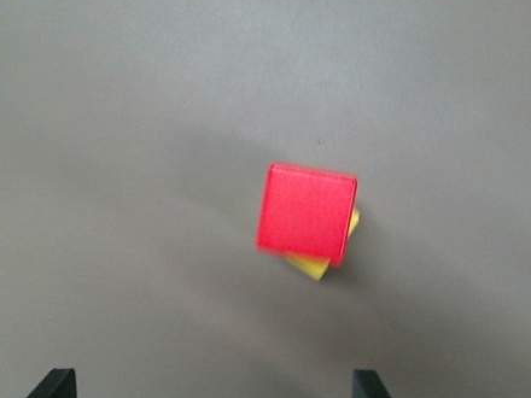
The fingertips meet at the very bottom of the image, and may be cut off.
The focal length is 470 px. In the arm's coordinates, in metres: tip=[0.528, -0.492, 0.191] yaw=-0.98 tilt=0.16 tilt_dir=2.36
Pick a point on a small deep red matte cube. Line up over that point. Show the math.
Small deep red matte cube: pixel (307, 210)
Going straight down, the gripper lands at: (273, 250)
Offset right in the image ≈ 0.029 m
Offset up in the image ≈ 0.045 m
Image right, in the arm's axes = (cos(yaw), sin(yaw)) = (cos(-0.98), sin(-0.98)) = (0.557, -0.830)
Image up, in the arm's axes = (-sin(yaw), cos(yaw)) = (0.830, 0.557)
Move = offset right × image right + offset up × image up = 0.029 × (0.557, -0.830) + 0.045 × (0.830, 0.557) = (0.054, 0.001) m
Goal = tip + move = (0.528, -0.492) + (0.054, 0.001) = (0.582, -0.491) m
Distance to move = √(0.054² + 0.001²) = 0.054 m
Already lined up (within 0.02 m)? 0.054 ≥ 0.02, so no
